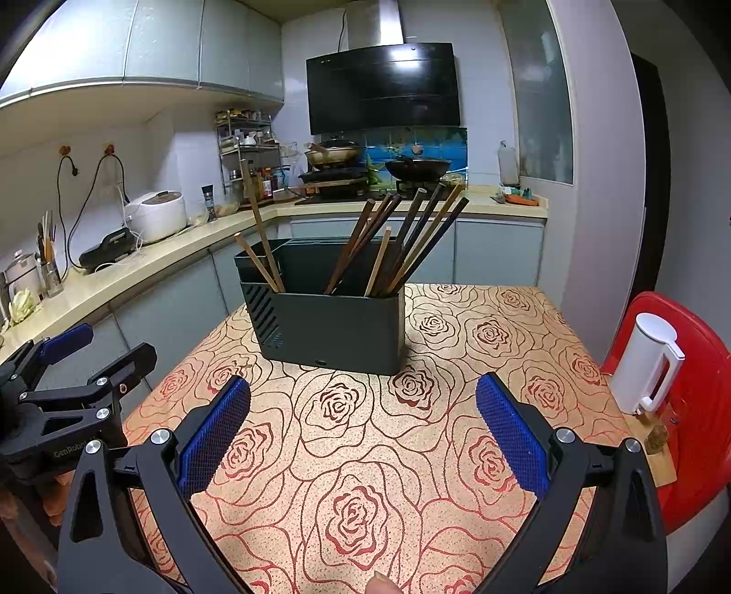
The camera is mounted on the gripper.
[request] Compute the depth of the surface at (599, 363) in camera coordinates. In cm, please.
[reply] approximately 84 cm
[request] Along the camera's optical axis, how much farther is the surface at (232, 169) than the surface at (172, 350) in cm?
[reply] approximately 62 cm
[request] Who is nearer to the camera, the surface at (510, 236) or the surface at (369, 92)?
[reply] the surface at (510, 236)
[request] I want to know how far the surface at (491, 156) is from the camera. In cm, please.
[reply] approximately 133 cm
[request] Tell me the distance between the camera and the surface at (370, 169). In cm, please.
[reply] approximately 157 cm
